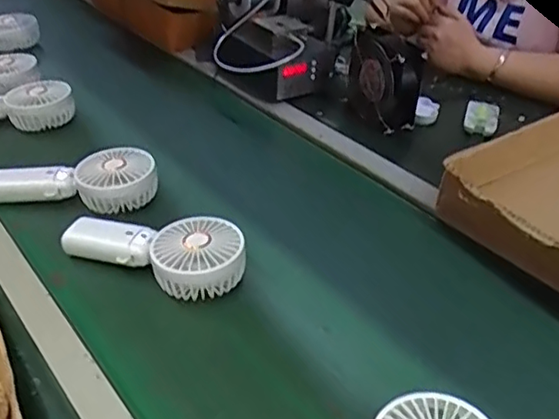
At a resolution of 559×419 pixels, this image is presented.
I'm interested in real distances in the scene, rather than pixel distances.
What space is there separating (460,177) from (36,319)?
17.62 inches

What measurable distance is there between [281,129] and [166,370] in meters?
0.41

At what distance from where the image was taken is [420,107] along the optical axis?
2.860ft

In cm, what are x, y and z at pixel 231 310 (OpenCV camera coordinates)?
(-4.6, 9.6, 56.7)

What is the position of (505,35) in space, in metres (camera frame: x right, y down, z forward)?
(0.393, -0.302, 1.047)

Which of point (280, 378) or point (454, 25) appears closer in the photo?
point (280, 378)

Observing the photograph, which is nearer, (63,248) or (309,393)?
(309,393)

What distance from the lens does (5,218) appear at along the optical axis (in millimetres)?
664

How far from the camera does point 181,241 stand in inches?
22.31

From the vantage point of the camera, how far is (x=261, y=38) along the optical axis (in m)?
0.93

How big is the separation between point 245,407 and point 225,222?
0.17 meters

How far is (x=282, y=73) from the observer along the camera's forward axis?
2.841ft

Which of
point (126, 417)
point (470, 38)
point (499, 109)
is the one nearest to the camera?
point (126, 417)

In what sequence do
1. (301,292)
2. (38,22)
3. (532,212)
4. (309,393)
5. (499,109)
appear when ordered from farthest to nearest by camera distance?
(38,22)
(499,109)
(532,212)
(301,292)
(309,393)

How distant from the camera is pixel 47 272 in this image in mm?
589

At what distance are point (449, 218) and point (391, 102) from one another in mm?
221

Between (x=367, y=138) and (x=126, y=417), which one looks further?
(x=367, y=138)

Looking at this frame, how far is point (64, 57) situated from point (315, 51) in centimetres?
44.3

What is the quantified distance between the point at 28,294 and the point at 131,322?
0.10 metres

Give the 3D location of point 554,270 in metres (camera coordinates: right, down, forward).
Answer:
(0.257, 0.057, 0.564)

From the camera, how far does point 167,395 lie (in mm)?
534

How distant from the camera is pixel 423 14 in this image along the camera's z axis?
99.2 cm

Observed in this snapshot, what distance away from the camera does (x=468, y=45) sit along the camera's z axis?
99.2 cm
